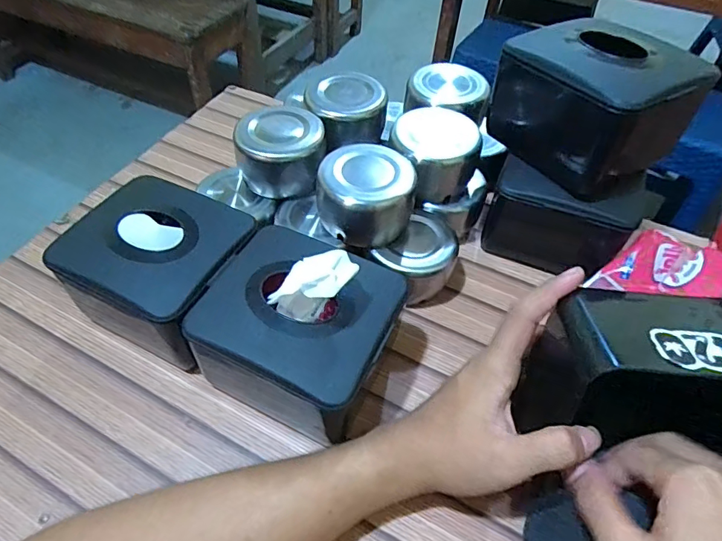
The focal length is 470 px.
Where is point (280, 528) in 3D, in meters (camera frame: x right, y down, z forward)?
(-0.046, 0.146, 0.266)

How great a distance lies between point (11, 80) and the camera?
1.954 meters

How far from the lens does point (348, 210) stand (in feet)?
1.296

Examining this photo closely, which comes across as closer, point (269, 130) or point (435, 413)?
point (435, 413)

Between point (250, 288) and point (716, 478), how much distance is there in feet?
0.904

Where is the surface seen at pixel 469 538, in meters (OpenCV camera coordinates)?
(0.071, 0.178, 0.318)

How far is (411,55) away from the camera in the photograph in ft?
7.509

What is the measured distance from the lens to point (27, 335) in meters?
0.389

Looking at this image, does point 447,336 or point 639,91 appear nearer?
point 639,91

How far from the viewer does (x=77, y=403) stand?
1.161 ft

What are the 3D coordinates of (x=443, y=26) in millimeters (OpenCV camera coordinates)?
(239, -715, 1402)

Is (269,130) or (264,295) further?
(269,130)

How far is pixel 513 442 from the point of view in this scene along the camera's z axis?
0.270 m

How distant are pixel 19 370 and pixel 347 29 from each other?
7.434ft

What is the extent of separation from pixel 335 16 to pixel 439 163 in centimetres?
200.4

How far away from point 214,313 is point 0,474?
19.7cm

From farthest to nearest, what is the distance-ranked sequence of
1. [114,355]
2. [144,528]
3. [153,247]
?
1. [114,355]
2. [153,247]
3. [144,528]

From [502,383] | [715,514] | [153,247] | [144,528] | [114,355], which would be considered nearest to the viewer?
[715,514]

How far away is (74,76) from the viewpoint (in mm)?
1980

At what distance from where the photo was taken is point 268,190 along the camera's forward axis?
0.439m

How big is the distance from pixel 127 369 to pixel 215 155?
1.006ft

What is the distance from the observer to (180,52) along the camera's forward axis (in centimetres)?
141.6

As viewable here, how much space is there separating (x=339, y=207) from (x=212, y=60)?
4.412 ft
